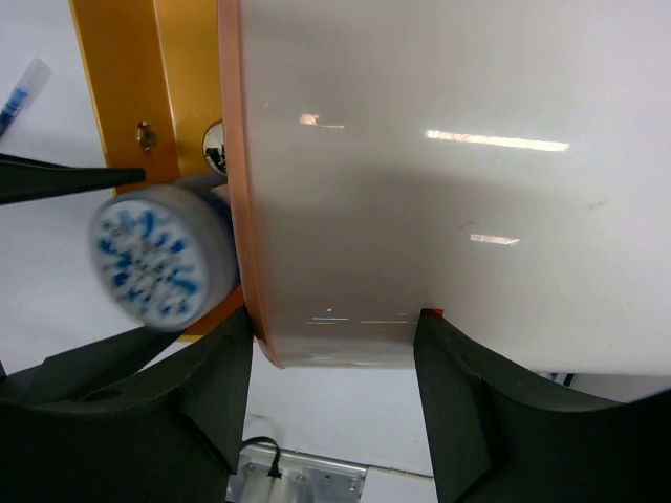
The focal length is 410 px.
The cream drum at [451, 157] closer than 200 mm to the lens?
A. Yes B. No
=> A. Yes
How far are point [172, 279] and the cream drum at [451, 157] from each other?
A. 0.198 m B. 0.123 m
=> B. 0.123 m
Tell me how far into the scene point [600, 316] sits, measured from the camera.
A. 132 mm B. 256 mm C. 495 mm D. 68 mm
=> A. 132 mm
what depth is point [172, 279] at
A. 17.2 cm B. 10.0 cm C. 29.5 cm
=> A. 17.2 cm
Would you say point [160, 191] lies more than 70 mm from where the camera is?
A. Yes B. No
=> A. Yes
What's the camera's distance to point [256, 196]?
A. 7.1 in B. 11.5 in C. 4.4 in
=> C. 4.4 in
